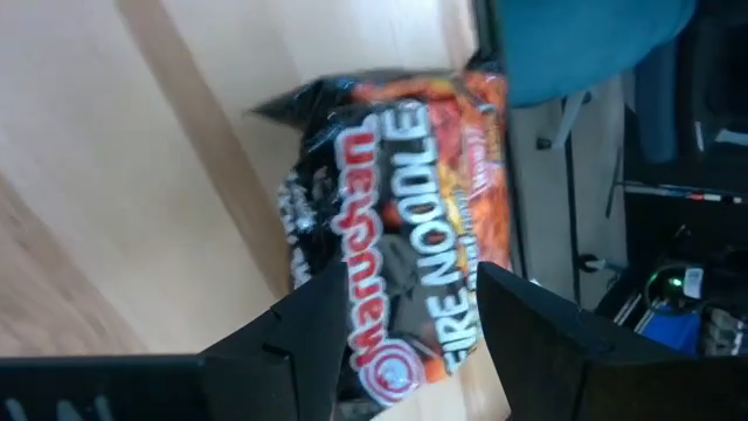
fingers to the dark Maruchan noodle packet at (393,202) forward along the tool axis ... 0.021 metres
